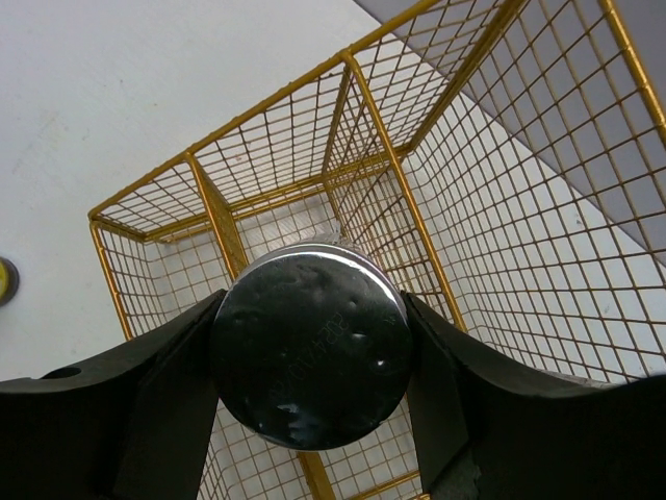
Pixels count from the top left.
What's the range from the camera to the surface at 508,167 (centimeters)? I'd say 36.8 centimeters.
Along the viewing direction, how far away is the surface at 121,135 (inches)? Approximately 13.8 inches.
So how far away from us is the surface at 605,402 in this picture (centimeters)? The surface at 605,402 sits about 4.2 centimeters away.
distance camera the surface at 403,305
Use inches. It's roughly 4.5 inches from the lens.
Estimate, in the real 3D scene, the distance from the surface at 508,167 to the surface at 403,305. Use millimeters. Looks like 306 millimeters.
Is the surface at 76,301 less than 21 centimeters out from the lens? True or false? False.
